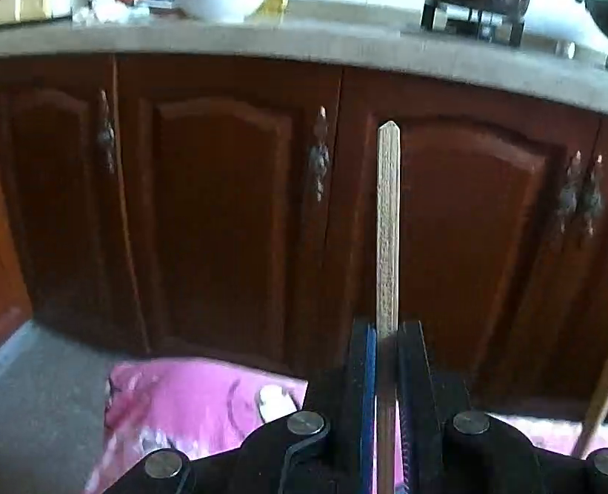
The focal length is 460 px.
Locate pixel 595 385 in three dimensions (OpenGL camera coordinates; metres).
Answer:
(0.594, -0.302, -0.780)

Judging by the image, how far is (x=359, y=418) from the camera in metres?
0.082

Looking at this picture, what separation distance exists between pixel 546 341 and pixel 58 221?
1027 mm

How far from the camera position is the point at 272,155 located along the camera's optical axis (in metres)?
0.711

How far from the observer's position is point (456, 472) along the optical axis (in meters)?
0.071

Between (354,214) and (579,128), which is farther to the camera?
(354,214)

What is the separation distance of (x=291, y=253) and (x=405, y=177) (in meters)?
0.240

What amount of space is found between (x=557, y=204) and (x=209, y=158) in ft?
1.865

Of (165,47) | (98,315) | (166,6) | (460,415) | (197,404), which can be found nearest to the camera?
(460,415)

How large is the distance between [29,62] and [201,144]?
426 millimetres

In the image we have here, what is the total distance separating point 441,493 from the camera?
0.067 metres

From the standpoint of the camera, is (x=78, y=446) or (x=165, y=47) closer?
(x=165, y=47)

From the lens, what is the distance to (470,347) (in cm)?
80.2

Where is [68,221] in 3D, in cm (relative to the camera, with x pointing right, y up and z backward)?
(-51.1, 4.8, -89.0)

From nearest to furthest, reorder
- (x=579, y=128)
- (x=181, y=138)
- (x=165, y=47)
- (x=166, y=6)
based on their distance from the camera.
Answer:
(x=579, y=128)
(x=165, y=47)
(x=181, y=138)
(x=166, y=6)

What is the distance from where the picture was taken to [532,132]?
591 mm

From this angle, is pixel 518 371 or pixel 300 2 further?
pixel 300 2

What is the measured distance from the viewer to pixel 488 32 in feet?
2.494

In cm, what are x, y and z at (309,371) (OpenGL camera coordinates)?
(0.7, -25.7, -92.3)

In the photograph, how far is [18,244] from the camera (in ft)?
3.216

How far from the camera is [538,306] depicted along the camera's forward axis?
2.375ft

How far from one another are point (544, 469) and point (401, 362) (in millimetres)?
42

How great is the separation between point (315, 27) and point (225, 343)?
0.640 metres
